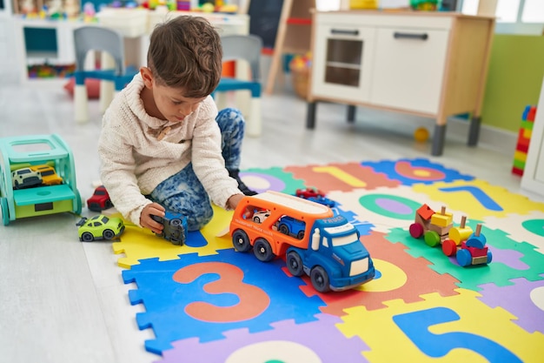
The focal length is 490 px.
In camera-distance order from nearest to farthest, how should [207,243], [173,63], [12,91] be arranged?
[173,63] < [207,243] < [12,91]

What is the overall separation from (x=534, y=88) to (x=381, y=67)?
0.66m

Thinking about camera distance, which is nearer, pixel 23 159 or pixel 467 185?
pixel 23 159

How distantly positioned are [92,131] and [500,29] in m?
1.96

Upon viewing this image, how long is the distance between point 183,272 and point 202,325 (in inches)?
7.6

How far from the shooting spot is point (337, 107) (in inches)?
130

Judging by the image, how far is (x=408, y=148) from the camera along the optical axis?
2268 millimetres

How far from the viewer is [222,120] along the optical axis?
1.37 metres

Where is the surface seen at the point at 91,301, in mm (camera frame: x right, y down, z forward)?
(-329, 219, 903)

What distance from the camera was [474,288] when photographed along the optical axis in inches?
39.9

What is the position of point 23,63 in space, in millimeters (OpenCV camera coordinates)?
(-1713, -807, 3406)

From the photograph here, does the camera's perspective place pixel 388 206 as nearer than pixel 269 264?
No

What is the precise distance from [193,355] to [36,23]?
3.44 metres

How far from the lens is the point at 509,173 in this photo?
6.26 feet

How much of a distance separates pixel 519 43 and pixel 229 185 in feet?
5.58

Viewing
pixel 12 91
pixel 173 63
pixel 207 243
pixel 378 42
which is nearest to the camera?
pixel 173 63

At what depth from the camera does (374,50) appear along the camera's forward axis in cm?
227

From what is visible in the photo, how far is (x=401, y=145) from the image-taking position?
7.58 feet

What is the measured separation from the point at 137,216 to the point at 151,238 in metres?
0.08

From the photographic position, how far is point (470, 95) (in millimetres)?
2232

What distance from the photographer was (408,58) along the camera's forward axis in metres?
2.15

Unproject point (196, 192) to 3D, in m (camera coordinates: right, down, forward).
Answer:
(-0.19, 0.03, 1.23)

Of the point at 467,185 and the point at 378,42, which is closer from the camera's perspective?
the point at 467,185
